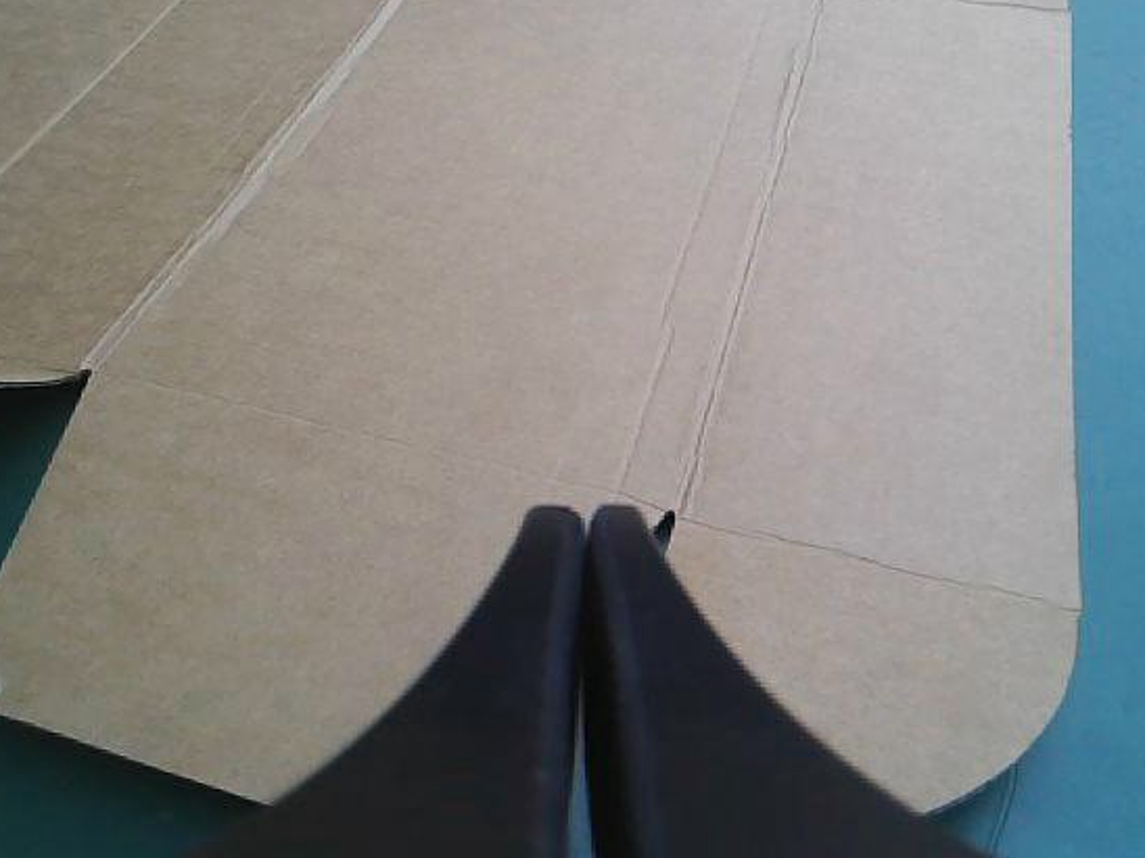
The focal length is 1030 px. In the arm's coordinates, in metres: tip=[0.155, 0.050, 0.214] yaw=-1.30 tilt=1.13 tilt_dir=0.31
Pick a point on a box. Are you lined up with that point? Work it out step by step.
Box: pixel (473, 232)
Going straight down, the gripper lands: below the image
Gap right in the image ≈ -0.046 m
Gap up in the image ≈ 0.202 m
Image right, in the arm's axes = (cos(yaw), sin(yaw)) = (cos(-1.30), sin(-1.30)) = (0.267, -0.964)
Image up, in the arm's axes = (-sin(yaw), cos(yaw)) = (0.964, 0.267)
Move = gap right × image right + gap up × image up = -0.046 × (0.267, -0.964) + 0.202 × (0.964, 0.267) = (0.182, 0.098) m
Target = tip + move = (0.155, 0.050) + (0.182, 0.098) = (0.337, 0.148) m
Length of the move = √(0.182² + 0.098²) = 0.207 m
Lined up (within 0.02 m)? 0.207 ≥ 0.02, so no
